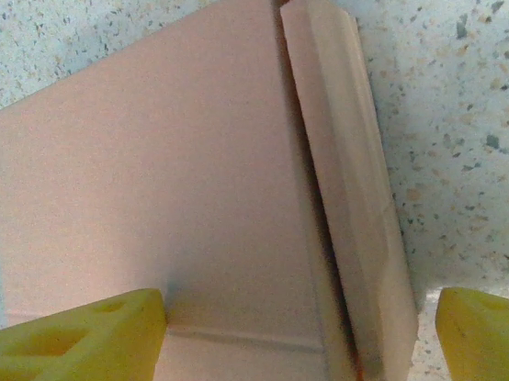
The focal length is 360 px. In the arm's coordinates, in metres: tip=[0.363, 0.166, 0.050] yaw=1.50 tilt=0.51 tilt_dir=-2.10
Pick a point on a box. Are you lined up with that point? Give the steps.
Box: pixel (164, 178)
Spot straight below the gripper: (299, 306)
Offset right in the picture ≈ -0.030 m
Offset up in the picture ≈ 0.034 m
Picture right, in the arm's axes = (cos(yaw), sin(yaw)) = (cos(1.50), sin(1.50)) = (0.071, 0.997)
Picture up, in the arm's axes = (-sin(yaw), cos(yaw)) = (-0.997, 0.071)
Move = offset right × picture right + offset up × picture up = -0.030 × (0.071, 0.997) + 0.034 × (-0.997, 0.071) = (-0.036, -0.027) m
New position = tip + move = (0.363, 0.166) + (-0.036, -0.027) = (0.327, 0.139) m
Distance to move = √((-0.036)² + (-0.027)²) = 0.045 m
Lined up (within 0.02 m)? 0.045 ≥ 0.02, so no
